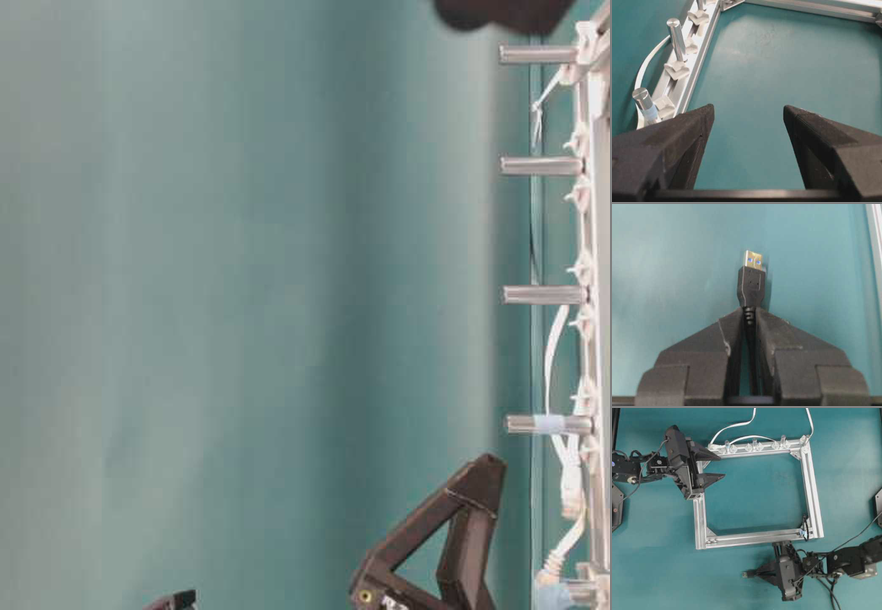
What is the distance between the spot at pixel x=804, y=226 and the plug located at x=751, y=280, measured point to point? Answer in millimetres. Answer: 56 millimetres
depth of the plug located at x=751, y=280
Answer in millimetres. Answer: 164 millimetres
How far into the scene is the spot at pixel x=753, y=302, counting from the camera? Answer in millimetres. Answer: 162 millimetres
